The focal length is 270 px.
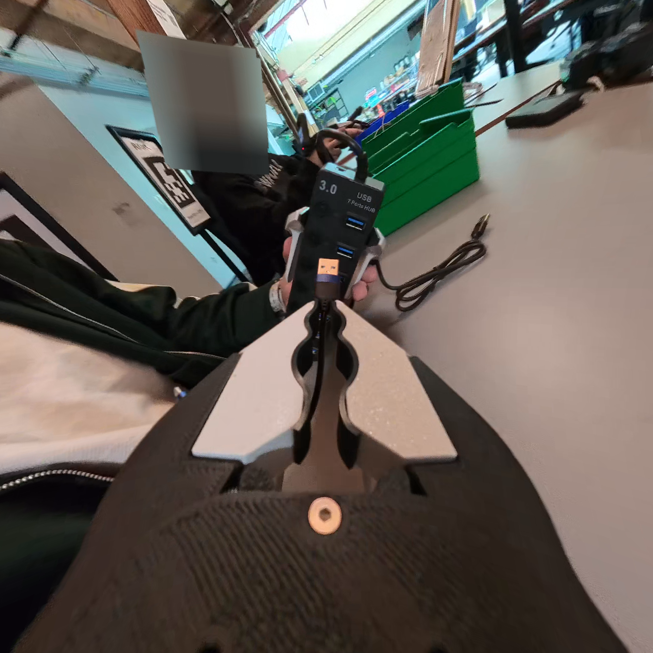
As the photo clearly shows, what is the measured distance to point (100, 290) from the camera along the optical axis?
0.37 meters

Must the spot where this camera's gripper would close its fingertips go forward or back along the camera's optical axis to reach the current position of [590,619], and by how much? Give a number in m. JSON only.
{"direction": "back", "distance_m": 0.111}

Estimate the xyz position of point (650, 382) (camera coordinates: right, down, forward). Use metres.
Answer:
(0.177, 0.030, 0.150)

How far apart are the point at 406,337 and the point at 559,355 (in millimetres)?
122

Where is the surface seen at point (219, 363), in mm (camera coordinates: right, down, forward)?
(-154, 53, 394)

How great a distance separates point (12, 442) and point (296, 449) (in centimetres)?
26.8

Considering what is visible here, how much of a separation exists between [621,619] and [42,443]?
0.35 m

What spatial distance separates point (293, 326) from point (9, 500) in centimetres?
23.8

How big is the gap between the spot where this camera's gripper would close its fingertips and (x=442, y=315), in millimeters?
169

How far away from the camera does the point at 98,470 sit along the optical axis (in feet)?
0.74

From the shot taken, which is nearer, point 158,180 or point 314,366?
point 314,366

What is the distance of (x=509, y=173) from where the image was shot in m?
0.42

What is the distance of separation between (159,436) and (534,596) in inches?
3.08

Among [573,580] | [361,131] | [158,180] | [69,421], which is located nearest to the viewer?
[573,580]

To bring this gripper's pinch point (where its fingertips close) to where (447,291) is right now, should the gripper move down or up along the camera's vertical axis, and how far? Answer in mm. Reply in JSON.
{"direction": "up", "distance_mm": 23}

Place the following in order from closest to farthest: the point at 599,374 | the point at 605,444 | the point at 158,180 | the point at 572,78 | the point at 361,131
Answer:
the point at 605,444 → the point at 599,374 → the point at 572,78 → the point at 158,180 → the point at 361,131

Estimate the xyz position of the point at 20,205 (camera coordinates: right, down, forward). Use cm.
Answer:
(-68.5, -27.1, 61.4)

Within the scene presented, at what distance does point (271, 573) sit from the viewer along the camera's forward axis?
4.3 cm

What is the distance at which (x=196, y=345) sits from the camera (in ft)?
1.34

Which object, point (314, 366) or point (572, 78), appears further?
point (572, 78)

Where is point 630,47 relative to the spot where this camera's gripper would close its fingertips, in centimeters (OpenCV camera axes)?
(45.5, -40.3, 25.7)

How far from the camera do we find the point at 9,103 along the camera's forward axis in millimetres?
3015

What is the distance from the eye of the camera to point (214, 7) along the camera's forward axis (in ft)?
14.64

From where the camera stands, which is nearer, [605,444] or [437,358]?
[605,444]

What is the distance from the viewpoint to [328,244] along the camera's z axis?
0.20 m

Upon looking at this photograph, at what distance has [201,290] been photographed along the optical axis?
13.660ft

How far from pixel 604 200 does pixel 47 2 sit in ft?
15.40
